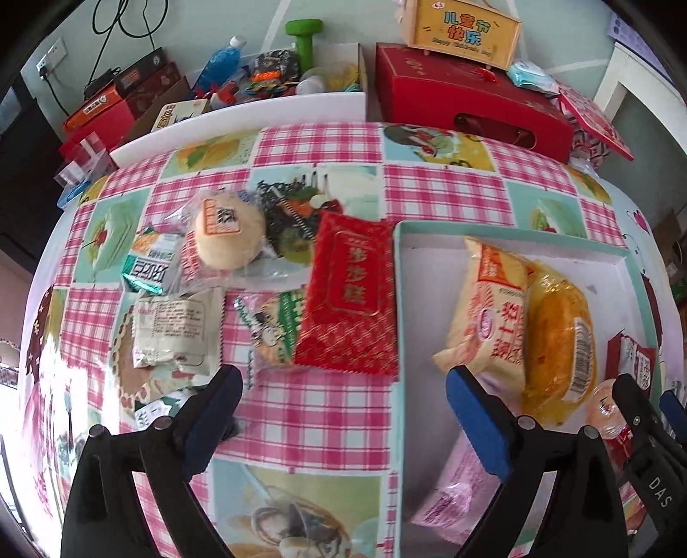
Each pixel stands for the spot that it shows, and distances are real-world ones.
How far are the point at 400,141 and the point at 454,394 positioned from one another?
0.773 ft

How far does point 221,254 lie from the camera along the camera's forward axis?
6.07 inches

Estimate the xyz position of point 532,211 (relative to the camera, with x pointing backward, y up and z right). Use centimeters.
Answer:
(-20.4, 8.3, 18.9)

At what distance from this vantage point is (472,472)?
10.5 centimetres

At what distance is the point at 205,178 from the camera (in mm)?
223

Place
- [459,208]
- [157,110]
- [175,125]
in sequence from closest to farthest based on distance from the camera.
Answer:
[459,208] → [175,125] → [157,110]

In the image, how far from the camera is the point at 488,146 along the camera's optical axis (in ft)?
0.751

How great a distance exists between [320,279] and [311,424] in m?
0.092

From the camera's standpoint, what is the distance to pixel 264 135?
239mm

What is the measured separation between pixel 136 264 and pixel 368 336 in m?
0.194

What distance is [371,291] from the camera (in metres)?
0.163

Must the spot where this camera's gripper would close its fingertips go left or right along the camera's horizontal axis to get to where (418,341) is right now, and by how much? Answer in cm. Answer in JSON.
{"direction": "right", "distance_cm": 5.0}

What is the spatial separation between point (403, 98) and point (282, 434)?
0.389 m

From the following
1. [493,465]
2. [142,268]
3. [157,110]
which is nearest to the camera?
[493,465]

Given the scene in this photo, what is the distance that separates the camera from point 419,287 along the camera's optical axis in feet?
0.595

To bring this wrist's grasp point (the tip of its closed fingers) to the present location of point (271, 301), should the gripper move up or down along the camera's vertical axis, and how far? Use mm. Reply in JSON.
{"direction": "up", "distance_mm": 31}

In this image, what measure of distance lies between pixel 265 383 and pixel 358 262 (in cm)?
10.1

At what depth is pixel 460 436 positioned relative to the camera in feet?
0.448

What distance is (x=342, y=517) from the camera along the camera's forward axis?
0.415 ft

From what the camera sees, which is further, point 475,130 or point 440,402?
point 475,130

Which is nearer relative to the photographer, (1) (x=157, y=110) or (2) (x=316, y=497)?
(2) (x=316, y=497)

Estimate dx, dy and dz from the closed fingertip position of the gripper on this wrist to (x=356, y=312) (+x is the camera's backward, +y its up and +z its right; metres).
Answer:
(-0.023, 0.025, 0.008)

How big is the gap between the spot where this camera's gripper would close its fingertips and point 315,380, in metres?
0.043

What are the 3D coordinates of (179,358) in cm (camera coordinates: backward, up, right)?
(-15.4, -4.4, -11.3)

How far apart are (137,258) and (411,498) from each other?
27.4cm

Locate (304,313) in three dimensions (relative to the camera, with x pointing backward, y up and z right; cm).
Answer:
(-15.0, -1.0, -2.2)
